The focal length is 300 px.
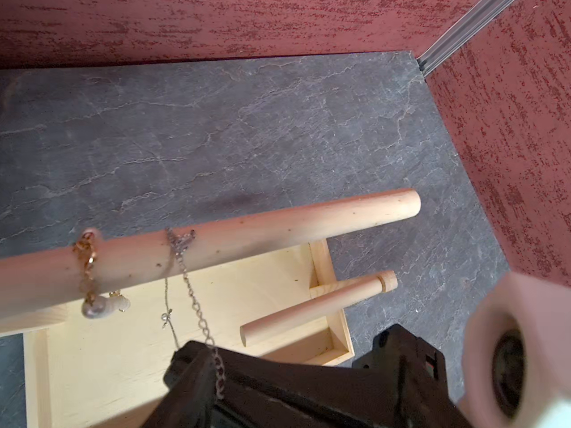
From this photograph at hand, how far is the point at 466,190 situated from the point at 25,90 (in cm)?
70.4

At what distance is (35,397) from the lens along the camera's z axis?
0.259m

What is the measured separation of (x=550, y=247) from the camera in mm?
571

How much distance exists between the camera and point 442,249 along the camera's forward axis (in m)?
0.528

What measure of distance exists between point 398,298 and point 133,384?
0.358 m

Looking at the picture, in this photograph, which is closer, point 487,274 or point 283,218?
point 283,218

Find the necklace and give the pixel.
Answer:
[196, 302]

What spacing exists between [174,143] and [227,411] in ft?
1.109

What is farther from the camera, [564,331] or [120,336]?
[120,336]

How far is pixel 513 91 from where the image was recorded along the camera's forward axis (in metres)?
0.553

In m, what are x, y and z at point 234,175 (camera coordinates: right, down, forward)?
(-0.067, -0.050, 0.406)

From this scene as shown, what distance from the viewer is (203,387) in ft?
0.282

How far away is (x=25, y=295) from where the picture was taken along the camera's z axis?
10.2cm

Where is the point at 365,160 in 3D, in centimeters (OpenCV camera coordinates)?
(13.9, -8.8, 50.6)

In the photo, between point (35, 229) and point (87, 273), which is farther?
point (35, 229)

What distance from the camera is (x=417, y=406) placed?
0.074 m

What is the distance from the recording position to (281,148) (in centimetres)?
44.4

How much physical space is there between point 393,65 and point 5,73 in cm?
60.3
